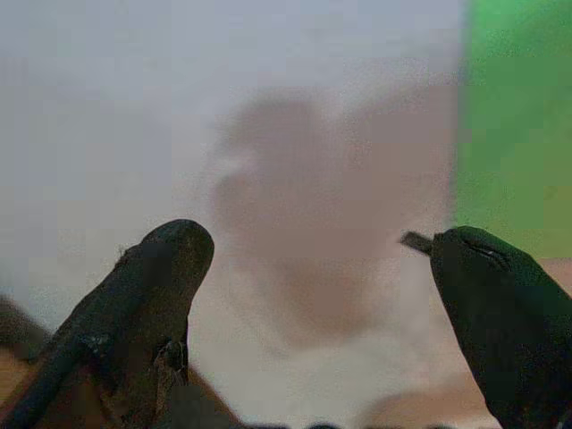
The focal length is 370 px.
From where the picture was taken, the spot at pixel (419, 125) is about 0.24m away.
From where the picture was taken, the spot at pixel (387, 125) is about 0.24m away.
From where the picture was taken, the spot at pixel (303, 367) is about 0.45m away.
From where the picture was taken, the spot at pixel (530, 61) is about 0.21m away.
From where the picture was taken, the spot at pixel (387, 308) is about 0.37m away.
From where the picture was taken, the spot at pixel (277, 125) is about 0.25m away.
